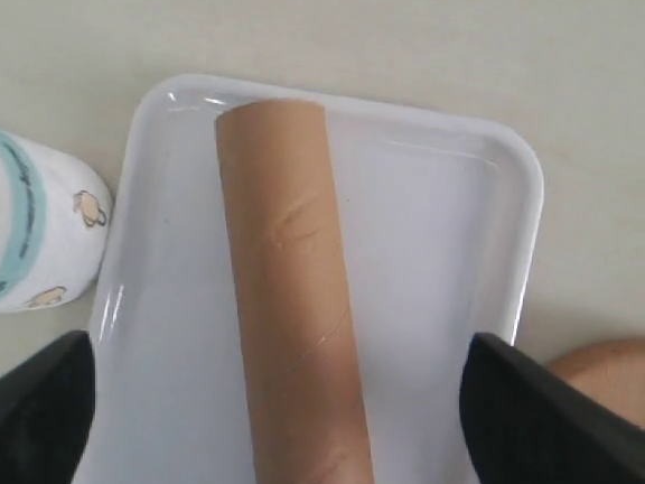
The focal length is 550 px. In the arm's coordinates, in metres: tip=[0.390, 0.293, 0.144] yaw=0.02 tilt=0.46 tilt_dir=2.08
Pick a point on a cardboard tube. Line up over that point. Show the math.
Cardboard tube: pixel (307, 418)
Where the gripper would land: (335, 319)
Error right in the picture ≈ -0.009 m
Error up in the picture ≈ -0.038 m
Picture right, in the arm's axes = (cos(yaw), sin(yaw)) = (cos(0.02), sin(0.02)) = (1.000, 0.020)
Picture up, in the arm's axes = (-sin(yaw), cos(yaw)) = (-0.020, 1.000)
Move = error right × picture right + error up × picture up = -0.009 × (1.000, 0.020) + (-0.038) × (-0.020, 1.000) = (-0.008, -0.038) m
Goal = tip + move = (0.390, 0.293) + (-0.008, -0.038) = (0.382, 0.255) m
Distance to move = √((-0.008)² + (-0.038)²) = 0.039 m
Already lined up (within 0.02 m)? 0.039 ≥ 0.02, so no
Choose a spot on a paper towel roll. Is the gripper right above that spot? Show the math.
Paper towel roll: pixel (19, 211)
Where the gripper would land: (335, 319)
Error right in the picture ≈ -0.123 m
Error up in the picture ≈ 0.039 m
Picture right, in the arm's axes = (cos(yaw), sin(yaw)) = (cos(0.02), sin(0.02)) = (1.000, 0.020)
Picture up, in the arm's axes = (-sin(yaw), cos(yaw)) = (-0.020, 1.000)
Move = error right × picture right + error up × picture up = -0.123 × (1.000, 0.020) + 0.039 × (-0.020, 1.000) = (-0.124, 0.037) m
Goal = tip + move = (0.390, 0.293) + (-0.124, 0.037) = (0.266, 0.330) m
Distance to move = √((-0.124)² + 0.037²) = 0.129 m
Lined up (within 0.02 m)? 0.129 ≥ 0.02, so no
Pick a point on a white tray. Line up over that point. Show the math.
White tray: pixel (439, 191)
Where the gripper would land: (335, 319)
Error right in the picture ≈ 0.042 m
Error up in the picture ≈ 0.055 m
Picture right, in the arm's axes = (cos(yaw), sin(yaw)) = (cos(0.02), sin(0.02)) = (1.000, 0.020)
Picture up, in the arm's axes = (-sin(yaw), cos(yaw)) = (-0.020, 1.000)
Move = error right × picture right + error up × picture up = 0.042 × (1.000, 0.020) + 0.055 × (-0.020, 1.000) = (0.041, 0.056) m
Goal = tip + move = (0.390, 0.293) + (0.041, 0.056) = (0.431, 0.349) m
Distance to move = √(0.041² + 0.056²) = 0.069 m
Already lined up (within 0.02 m)? 0.069 ≥ 0.02, so no
